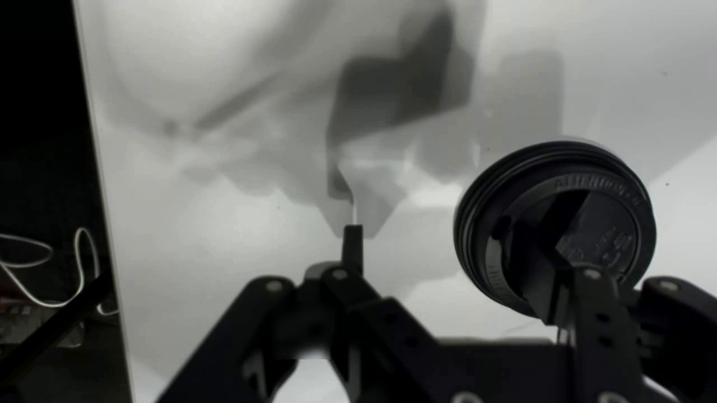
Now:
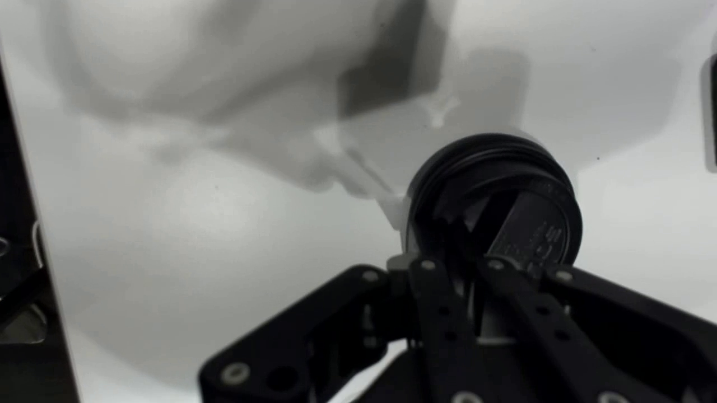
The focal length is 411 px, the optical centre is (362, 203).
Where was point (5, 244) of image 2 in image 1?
[49, 250]
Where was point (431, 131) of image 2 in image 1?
[463, 141]
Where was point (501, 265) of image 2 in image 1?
on the gripper
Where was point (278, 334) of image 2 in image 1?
on the gripper
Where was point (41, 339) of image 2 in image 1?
[78, 343]
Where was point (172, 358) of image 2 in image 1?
hidden
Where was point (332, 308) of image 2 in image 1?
on the gripper
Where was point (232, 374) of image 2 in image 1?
on the gripper
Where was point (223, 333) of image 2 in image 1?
hidden
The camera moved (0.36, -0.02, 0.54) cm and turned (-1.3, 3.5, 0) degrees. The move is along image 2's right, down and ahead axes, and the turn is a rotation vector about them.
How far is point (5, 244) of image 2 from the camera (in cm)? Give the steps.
In image 1: (49, 250)
Lens distortion: small
With the camera's turn undone = (49, 250) rotated by (1.3, -3.5, 0) degrees = (8, 243)
Parallax in x = 8 − 5 = 3 px, too small to triangulate
Depth by eye ≈ 95.5 cm
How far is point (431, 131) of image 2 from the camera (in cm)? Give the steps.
In image 1: (463, 141)
Lens distortion: small
With the camera's turn undone = (463, 141) rotated by (1.3, -3.5, 0) degrees = (437, 132)
Parallax in x = 437 − 431 = 6 px, too small to triangulate
Depth by eye ≈ 16.5 cm
